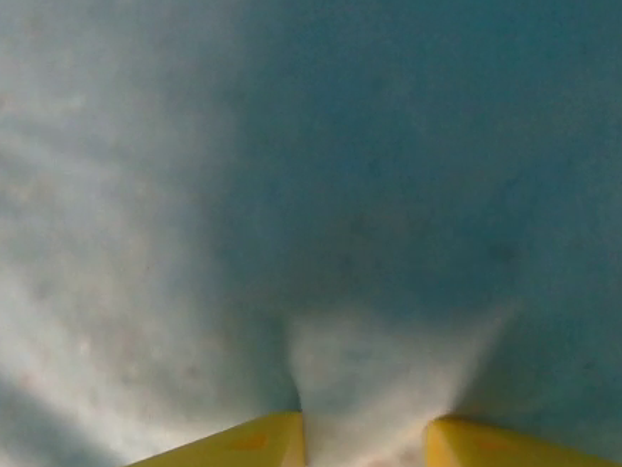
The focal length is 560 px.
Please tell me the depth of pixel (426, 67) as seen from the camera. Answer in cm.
Pixel (426, 67) sits about 6.1 centimeters away.
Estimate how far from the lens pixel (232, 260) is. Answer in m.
0.080 meters from the camera.
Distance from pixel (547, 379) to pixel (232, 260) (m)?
Estimated: 0.048 meters.
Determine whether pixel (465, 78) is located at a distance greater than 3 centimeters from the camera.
Yes
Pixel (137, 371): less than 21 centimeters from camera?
Yes
